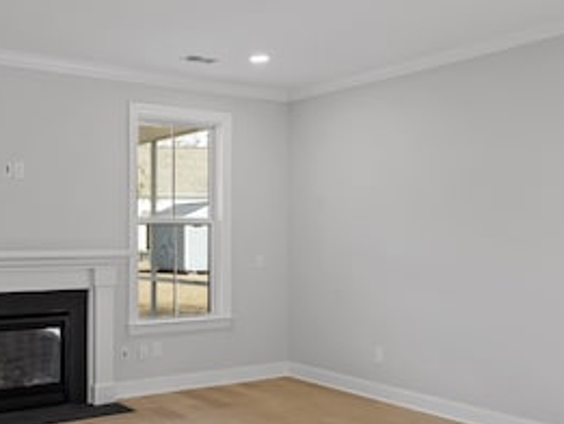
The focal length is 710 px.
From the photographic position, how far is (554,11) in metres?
4.56

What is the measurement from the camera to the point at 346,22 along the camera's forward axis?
4635 millimetres

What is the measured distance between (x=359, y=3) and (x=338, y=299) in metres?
2.77

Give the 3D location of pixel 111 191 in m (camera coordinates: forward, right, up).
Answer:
(5.55, -1.37, 0.16)

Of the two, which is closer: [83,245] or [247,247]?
[83,245]

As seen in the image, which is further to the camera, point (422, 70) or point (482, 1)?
point (422, 70)

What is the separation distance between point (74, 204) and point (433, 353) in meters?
2.93

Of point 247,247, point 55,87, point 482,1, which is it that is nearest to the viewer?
point 482,1

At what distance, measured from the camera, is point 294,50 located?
526 cm

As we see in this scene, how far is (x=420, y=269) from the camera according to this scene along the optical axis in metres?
5.61

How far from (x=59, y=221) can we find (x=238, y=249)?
1.71 metres

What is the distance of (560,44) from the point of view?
4782mm

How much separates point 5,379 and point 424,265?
10.6ft

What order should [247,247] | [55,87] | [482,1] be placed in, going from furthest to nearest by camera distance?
[247,247]
[55,87]
[482,1]

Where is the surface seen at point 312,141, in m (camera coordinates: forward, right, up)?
(6.51, 0.24, 0.62)

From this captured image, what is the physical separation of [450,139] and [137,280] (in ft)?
8.67

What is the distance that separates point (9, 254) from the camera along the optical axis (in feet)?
16.0

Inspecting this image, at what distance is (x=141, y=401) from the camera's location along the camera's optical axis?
5.47 metres

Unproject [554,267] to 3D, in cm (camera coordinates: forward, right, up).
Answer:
(479, 168, -35)

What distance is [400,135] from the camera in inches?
228

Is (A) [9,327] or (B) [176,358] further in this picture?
(B) [176,358]

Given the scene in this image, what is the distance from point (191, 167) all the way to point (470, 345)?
2667 millimetres

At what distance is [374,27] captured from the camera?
15.6 feet
